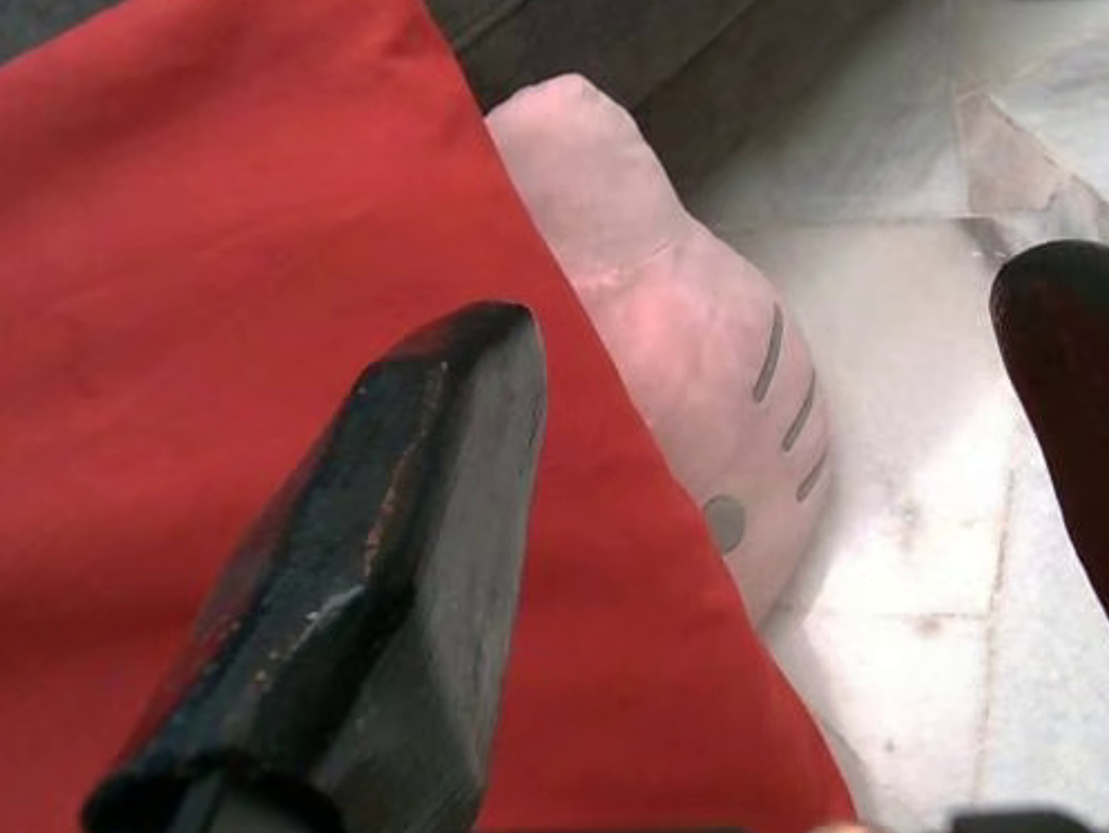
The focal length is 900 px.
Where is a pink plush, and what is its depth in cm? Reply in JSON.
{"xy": [690, 316], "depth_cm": 49.0}
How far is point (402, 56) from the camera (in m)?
0.316
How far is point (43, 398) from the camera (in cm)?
28.4
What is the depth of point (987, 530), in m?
0.594
